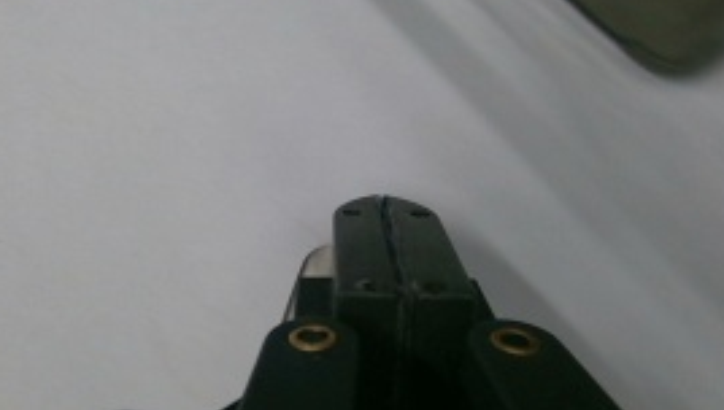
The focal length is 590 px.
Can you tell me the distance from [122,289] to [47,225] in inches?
0.95

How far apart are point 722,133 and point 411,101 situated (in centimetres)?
5.9

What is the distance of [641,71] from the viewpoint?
121 millimetres

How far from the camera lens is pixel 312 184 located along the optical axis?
0.120m

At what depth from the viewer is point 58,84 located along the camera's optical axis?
133 millimetres

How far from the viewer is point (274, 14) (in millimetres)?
133

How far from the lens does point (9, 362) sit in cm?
11.3

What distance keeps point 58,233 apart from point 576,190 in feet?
0.348

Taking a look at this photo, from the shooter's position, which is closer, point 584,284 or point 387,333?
point 387,333

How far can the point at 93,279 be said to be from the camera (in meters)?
0.117

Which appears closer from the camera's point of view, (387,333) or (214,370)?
(387,333)

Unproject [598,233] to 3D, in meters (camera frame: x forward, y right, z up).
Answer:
(0.111, 0.043, -0.005)

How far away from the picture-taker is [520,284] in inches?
4.32

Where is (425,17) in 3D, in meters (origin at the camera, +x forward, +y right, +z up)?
(0.129, 0.014, 0.041)

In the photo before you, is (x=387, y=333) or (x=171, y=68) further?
(x=171, y=68)

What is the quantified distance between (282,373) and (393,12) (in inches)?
3.67

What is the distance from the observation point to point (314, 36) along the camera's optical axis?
13.0 centimetres
